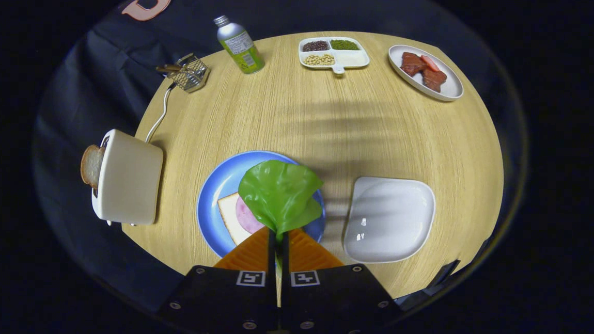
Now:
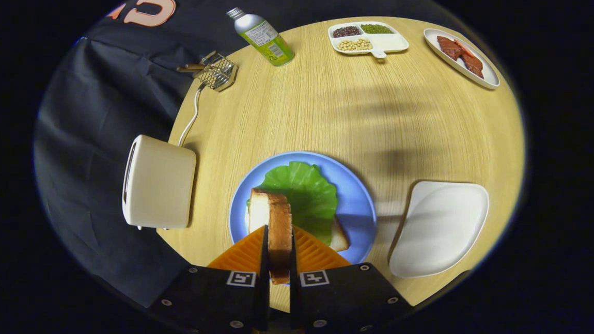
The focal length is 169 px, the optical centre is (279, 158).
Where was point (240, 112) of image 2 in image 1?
[208, 114]
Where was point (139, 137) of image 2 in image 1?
[112, 132]
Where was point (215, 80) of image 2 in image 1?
[187, 82]
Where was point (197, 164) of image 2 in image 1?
[164, 160]
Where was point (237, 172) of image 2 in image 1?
[203, 168]
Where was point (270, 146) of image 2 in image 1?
[234, 146]
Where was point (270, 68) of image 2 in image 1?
[240, 75]
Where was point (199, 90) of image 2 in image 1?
[169, 89]
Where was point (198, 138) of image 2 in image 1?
[165, 135]
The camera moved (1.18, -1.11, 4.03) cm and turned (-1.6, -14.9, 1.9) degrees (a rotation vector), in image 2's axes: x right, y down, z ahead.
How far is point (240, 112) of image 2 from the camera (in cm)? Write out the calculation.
In image 1: (208, 114)
Lens distortion: too large to triangulate
Depth ~ 35.8 cm
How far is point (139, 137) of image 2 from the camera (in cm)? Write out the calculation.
In image 1: (112, 132)
Lens distortion: too large to triangulate
Depth ~ 26.7 cm
